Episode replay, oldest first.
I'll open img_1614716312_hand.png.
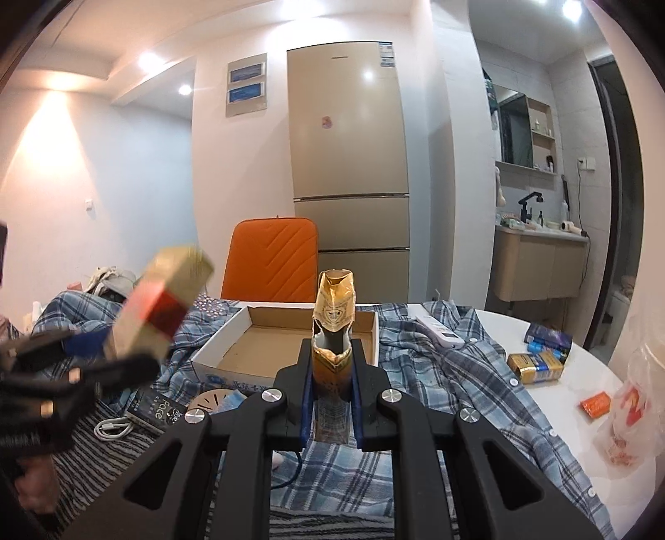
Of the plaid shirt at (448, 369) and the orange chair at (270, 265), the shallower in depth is the plaid shirt.
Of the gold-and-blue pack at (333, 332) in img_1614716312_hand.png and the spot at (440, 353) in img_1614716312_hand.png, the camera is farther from the spot at (440, 353) in img_1614716312_hand.png.
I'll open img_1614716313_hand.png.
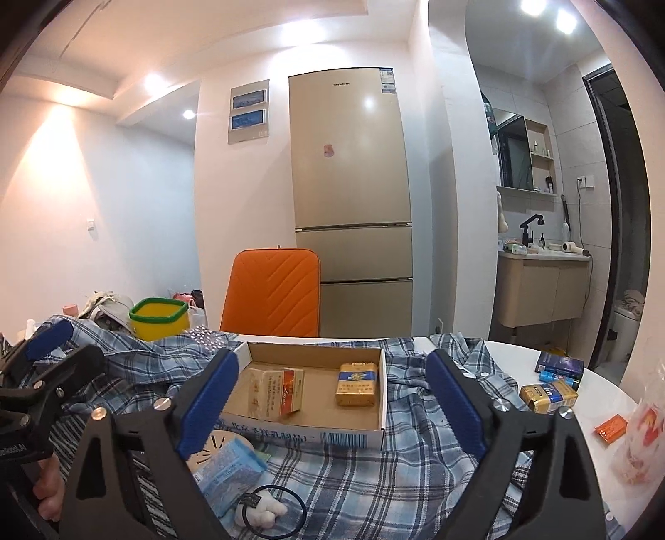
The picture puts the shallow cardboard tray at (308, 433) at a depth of 231 millimetres.
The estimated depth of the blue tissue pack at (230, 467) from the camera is 157 millimetres.
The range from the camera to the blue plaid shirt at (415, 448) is 221 millimetres.
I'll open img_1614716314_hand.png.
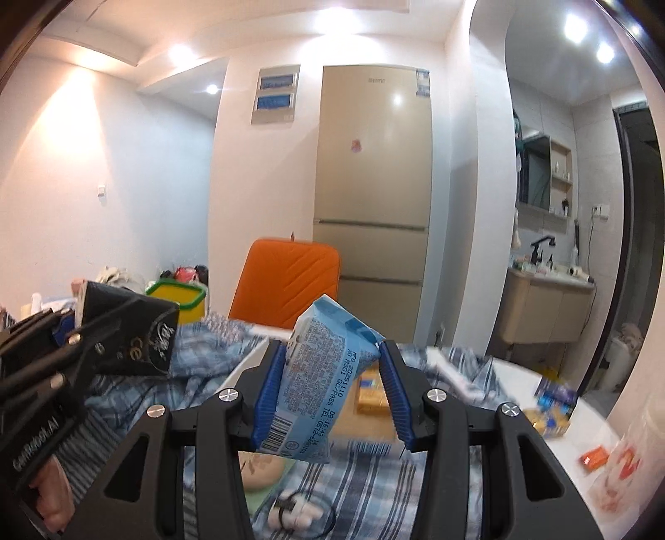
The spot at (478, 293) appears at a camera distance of 1162 millimetres.
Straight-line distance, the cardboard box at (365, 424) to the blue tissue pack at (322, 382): 264 millimetres.
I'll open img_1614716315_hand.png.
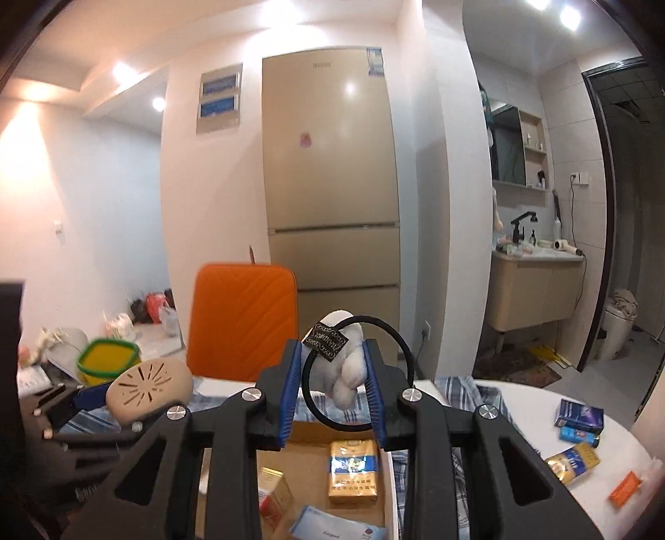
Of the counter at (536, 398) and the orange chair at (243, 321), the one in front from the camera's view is the counter.
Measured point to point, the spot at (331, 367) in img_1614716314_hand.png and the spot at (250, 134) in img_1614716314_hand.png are 1886 millimetres apart.
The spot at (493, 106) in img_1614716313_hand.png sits 1271 millimetres from the camera.
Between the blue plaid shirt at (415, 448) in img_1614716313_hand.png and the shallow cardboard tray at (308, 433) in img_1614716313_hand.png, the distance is 118 millimetres.
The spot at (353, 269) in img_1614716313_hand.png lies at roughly 1137 millimetres from the camera.
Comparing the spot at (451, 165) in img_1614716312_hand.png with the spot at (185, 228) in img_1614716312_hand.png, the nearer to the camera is the spot at (451, 165) in img_1614716312_hand.png.
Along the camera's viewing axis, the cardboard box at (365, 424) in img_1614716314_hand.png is 307 millimetres out.
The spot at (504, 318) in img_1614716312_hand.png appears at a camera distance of 436 millimetres.
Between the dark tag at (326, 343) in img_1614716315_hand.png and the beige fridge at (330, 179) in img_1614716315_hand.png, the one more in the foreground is the dark tag.
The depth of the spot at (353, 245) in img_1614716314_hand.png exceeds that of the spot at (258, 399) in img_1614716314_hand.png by 1050 millimetres.
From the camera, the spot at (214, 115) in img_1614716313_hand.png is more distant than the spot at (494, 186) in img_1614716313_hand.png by 476 millimetres.
